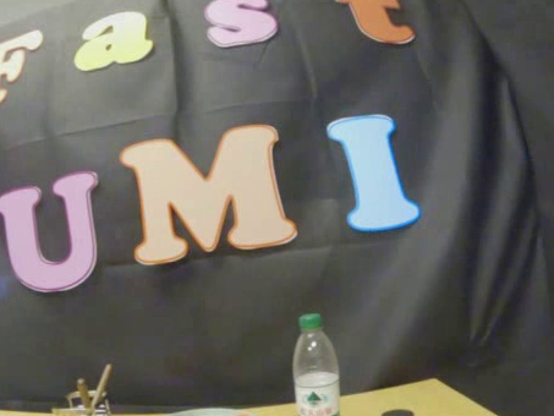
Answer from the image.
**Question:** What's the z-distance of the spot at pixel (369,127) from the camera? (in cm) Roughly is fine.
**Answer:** 96 centimeters

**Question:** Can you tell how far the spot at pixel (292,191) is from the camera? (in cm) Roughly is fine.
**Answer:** 93 centimeters

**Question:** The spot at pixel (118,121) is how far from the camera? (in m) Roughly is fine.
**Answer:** 0.97 meters

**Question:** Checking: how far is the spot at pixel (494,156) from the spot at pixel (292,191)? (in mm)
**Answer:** 543 millimeters

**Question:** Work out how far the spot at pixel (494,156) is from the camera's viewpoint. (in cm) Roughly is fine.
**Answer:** 93 centimeters

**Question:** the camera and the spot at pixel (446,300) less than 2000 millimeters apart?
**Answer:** yes

